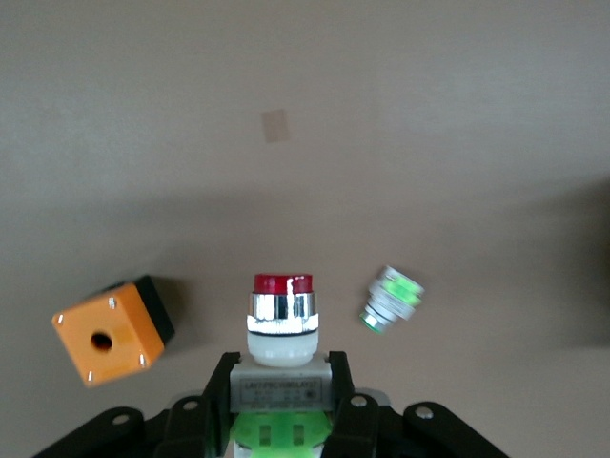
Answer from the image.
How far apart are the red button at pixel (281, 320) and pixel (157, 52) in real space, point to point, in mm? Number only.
323

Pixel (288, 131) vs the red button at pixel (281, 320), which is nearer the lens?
red button at pixel (281, 320)

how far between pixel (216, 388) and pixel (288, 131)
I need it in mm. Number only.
280

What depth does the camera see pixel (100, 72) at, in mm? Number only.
356

